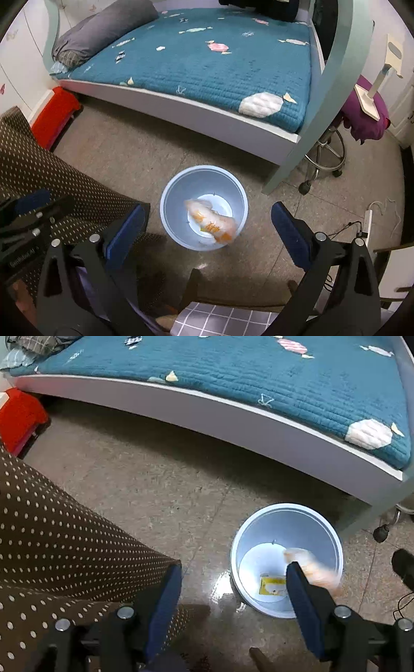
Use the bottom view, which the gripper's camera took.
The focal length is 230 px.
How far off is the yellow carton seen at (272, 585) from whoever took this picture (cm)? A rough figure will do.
63cm
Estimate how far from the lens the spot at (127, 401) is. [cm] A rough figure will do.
58cm
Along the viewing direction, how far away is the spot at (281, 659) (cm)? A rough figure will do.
55cm
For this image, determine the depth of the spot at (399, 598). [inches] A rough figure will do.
22in
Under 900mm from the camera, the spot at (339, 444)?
Yes
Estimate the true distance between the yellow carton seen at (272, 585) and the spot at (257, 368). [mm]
590mm
